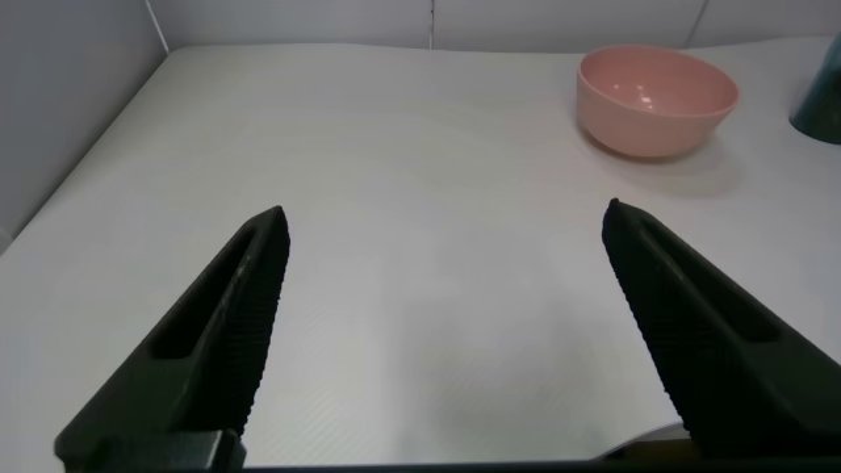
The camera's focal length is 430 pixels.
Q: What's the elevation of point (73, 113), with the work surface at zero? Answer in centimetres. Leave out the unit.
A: 3.1
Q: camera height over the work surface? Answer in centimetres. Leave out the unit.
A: 25.5
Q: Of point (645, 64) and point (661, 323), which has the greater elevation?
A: point (661, 323)
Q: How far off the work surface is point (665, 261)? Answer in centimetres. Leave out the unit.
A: 18.6
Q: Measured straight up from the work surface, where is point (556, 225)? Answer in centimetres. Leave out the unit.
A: 0.0
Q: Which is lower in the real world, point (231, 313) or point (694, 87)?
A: point (694, 87)
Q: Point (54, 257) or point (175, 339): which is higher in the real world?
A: point (175, 339)
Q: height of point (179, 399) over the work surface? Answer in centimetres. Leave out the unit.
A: 19.0
